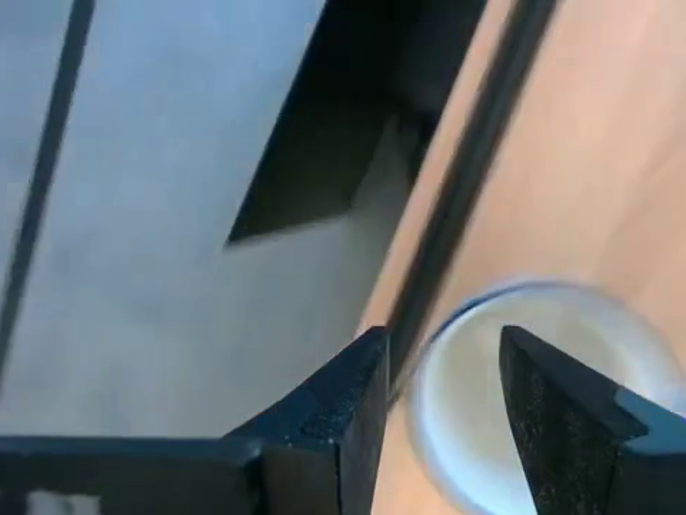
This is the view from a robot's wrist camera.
From the tips of the fingers, how far is it to the wooden board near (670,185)? A rough figure will do. Reply in plain English. From the end effector fingertips to the wooden board it is 193 mm.
